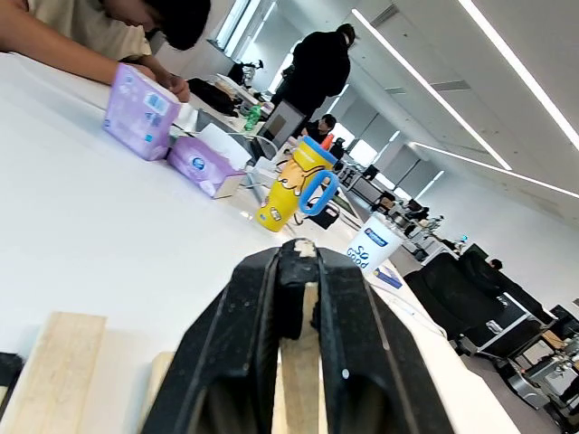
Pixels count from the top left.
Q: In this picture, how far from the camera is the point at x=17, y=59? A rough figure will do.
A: ~48 cm.
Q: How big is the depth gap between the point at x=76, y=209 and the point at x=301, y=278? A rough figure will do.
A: ~23 cm.
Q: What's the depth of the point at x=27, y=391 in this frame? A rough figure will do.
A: ~15 cm.
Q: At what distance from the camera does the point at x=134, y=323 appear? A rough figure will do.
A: ~24 cm.
